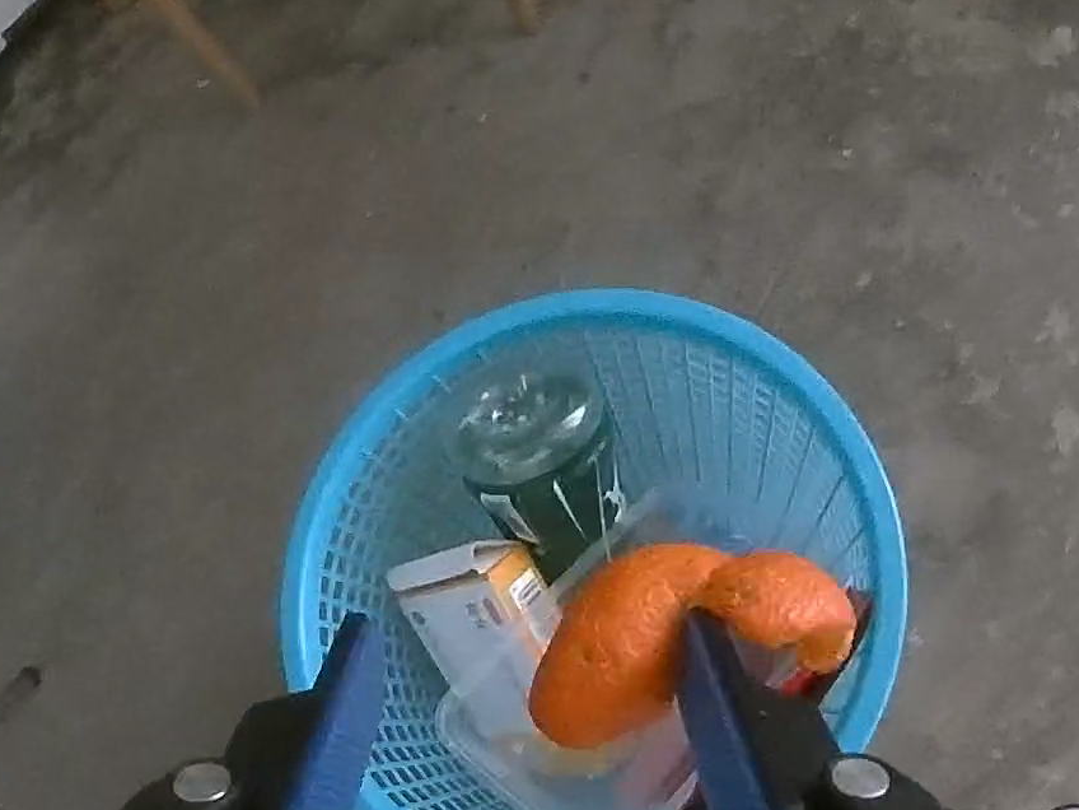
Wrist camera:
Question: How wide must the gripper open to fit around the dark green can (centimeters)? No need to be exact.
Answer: 8 centimeters

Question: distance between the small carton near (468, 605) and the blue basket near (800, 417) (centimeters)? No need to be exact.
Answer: 16 centimeters

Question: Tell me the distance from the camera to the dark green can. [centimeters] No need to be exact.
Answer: 31 centimeters

